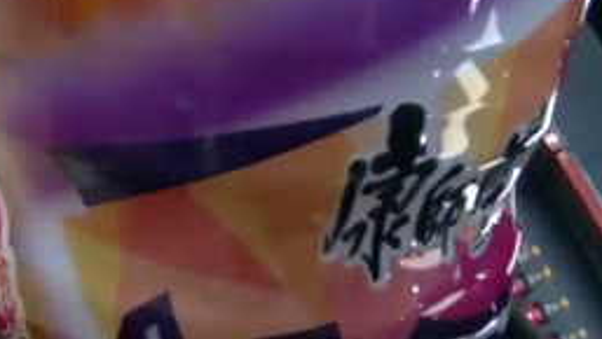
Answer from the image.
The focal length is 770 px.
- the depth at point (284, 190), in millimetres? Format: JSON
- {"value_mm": 64}
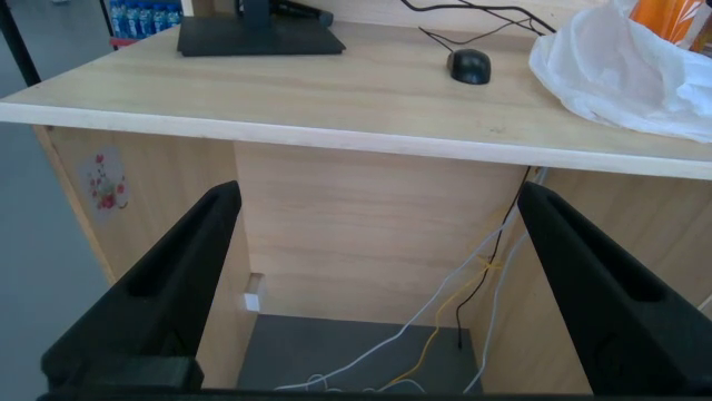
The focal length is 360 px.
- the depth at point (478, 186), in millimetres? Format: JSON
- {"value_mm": 871}
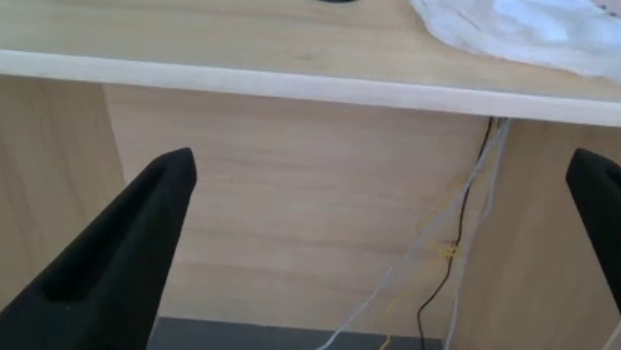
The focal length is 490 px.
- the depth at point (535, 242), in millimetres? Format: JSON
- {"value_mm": 684}
